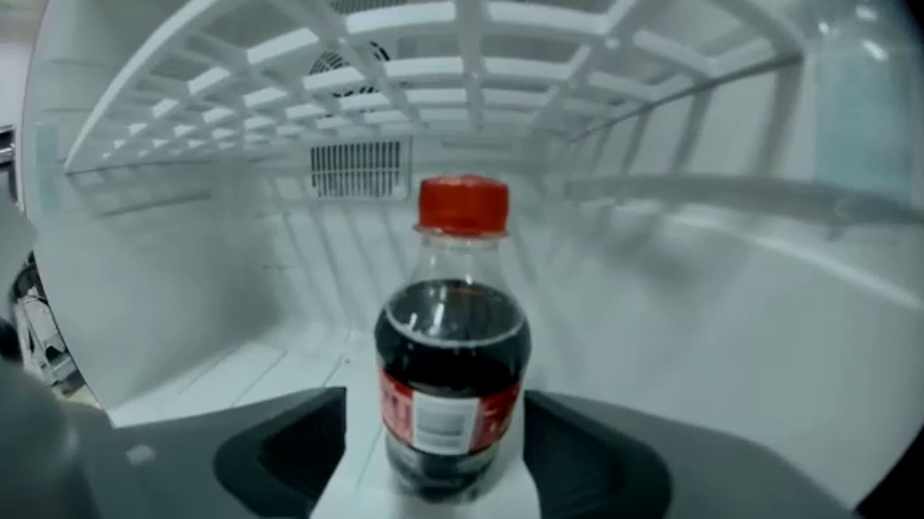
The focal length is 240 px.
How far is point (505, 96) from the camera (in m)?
0.089
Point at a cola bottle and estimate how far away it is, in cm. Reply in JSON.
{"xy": [453, 358], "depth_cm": 6.8}
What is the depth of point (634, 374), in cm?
7.1
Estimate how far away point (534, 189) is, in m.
0.174
